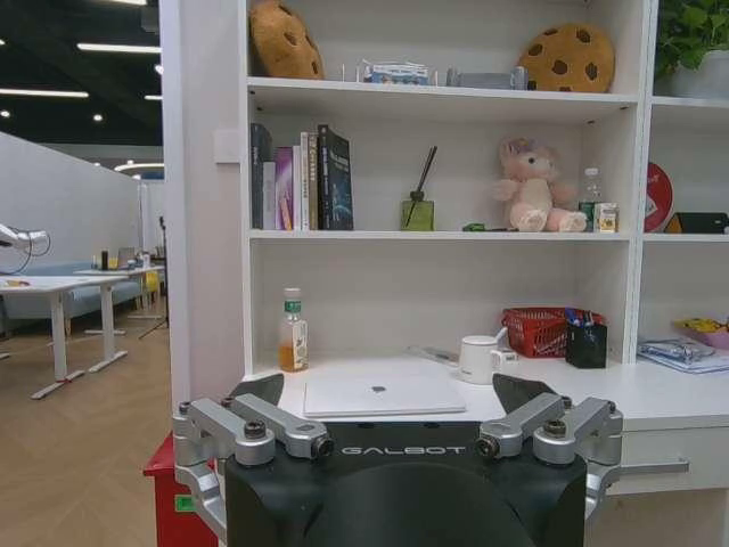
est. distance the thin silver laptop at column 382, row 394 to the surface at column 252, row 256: 18 in.
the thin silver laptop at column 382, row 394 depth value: 36 in.
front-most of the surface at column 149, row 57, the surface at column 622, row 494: The surface at column 622, row 494.
